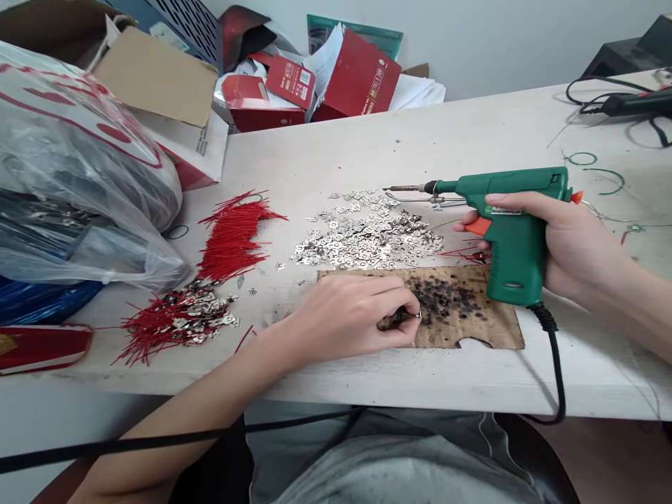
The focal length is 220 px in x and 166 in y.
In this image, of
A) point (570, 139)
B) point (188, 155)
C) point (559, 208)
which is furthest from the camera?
point (188, 155)

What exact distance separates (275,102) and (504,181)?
2.691 feet

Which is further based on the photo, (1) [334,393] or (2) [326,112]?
(2) [326,112]

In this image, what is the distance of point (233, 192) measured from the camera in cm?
41.0

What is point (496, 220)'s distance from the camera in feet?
0.603

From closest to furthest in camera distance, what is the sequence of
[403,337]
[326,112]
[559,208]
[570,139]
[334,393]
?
[559,208]
[403,337]
[334,393]
[570,139]
[326,112]

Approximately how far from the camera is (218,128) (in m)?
0.477

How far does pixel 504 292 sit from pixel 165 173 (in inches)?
16.20

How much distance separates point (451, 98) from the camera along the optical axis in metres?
0.822

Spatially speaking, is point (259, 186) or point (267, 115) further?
point (267, 115)

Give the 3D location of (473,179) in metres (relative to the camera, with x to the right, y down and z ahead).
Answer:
(0.132, -0.093, 0.200)

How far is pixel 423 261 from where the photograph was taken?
0.252m

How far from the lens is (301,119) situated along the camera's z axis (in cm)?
78.1

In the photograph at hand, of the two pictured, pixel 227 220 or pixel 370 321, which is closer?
pixel 370 321

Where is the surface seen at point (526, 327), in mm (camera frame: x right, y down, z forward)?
(178, 94, 187)

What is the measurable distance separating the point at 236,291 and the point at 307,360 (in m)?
0.166

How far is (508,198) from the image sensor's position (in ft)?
0.536

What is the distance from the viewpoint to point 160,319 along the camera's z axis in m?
0.299

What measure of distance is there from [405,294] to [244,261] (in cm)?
22.7

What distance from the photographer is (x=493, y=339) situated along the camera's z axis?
7.47 inches

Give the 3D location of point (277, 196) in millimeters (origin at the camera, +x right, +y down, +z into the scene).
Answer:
(-90, -117, 376)

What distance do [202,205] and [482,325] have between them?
1.521 ft
